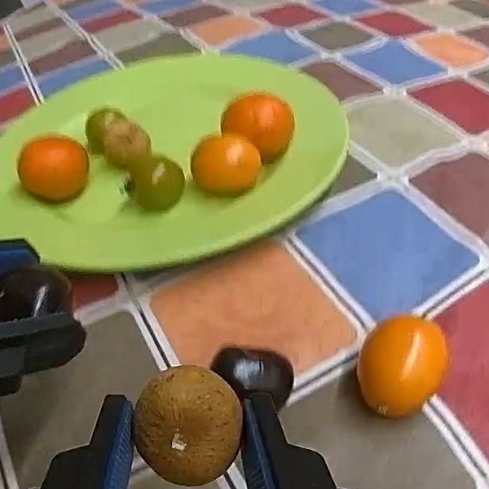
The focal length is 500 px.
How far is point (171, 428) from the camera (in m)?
0.104
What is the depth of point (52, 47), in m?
0.494
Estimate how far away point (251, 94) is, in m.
0.257
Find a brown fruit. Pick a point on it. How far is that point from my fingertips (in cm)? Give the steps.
Where the fingertips would meet: pixel (191, 411), depth ≈ 12.9 cm
Brown fruit: pixel (188, 425), depth ≈ 10.4 cm
Ahead = object depth − fingertip depth = 10.4 − 12.9 = -2.5 cm
Right of the fingertips ≈ -0.1 cm
Down from the fingertips ≈ -0.4 cm
Straight-line distance = √(ahead² + right² + down²) = √((-2.5)² + (-0.1)² + (-0.4)²) = 2.5 cm
